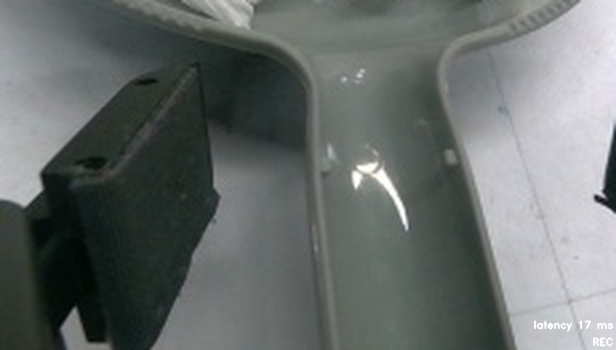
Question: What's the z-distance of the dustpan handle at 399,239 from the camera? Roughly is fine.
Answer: 3 in or so.

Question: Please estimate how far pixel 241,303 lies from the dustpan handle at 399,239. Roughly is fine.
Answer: It comes to 2 in.

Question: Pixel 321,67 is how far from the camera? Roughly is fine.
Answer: I'd say 4 in.

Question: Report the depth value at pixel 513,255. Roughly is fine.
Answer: Maybe 5 in.

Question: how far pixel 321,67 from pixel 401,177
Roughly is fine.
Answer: 1 in

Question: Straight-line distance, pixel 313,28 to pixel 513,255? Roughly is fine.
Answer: Best guess: 3 in.

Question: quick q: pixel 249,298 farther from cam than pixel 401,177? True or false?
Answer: true

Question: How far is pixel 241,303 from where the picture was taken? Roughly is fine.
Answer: Its depth is about 5 in.

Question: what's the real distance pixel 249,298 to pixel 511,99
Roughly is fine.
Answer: approx 3 in

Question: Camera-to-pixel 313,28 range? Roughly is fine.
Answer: 4 in, roughly.

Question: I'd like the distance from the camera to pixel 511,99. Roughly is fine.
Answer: Roughly 6 in from the viewpoint.

